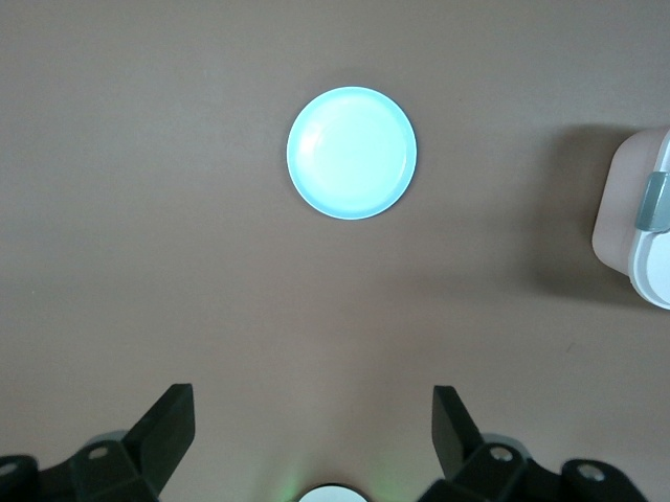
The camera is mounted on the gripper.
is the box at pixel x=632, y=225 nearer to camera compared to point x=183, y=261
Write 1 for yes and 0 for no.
1
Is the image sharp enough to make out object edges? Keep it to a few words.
Yes, edges look fairly sharp
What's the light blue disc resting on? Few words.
A plain greyish flat surface
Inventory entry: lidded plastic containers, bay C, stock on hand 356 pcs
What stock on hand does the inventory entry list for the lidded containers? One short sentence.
The entry lists 356 pcs on hand.
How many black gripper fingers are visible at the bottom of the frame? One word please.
Two
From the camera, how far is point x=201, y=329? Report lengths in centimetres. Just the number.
66.6
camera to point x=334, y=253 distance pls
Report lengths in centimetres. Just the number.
62.8
